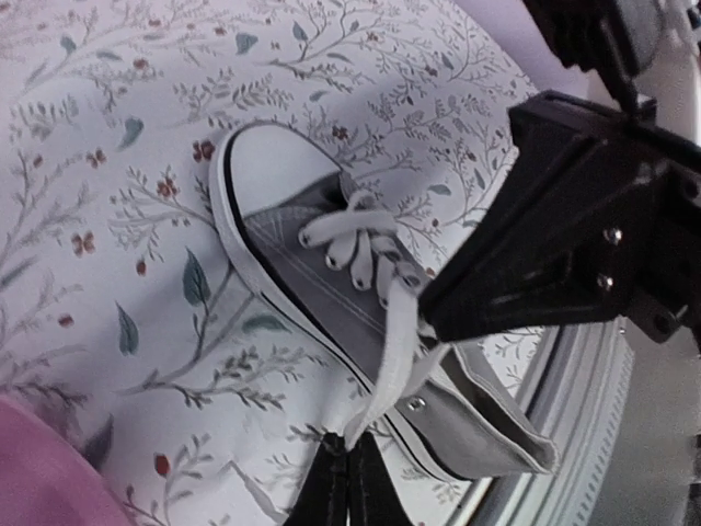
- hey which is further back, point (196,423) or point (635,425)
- It would be point (635,425).
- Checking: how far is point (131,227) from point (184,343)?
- ~6.9 centimetres
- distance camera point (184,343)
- Somewhere near 17.3 centimetres.
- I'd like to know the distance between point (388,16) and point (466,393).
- About 41.6 centimetres.
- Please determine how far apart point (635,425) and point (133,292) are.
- roughly 52.1 centimetres
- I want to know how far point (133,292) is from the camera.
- Approximately 16.9 centimetres.
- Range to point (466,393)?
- Roughly 17.1 centimetres.
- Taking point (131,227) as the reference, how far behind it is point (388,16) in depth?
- Around 20.5 centimetres, I think.
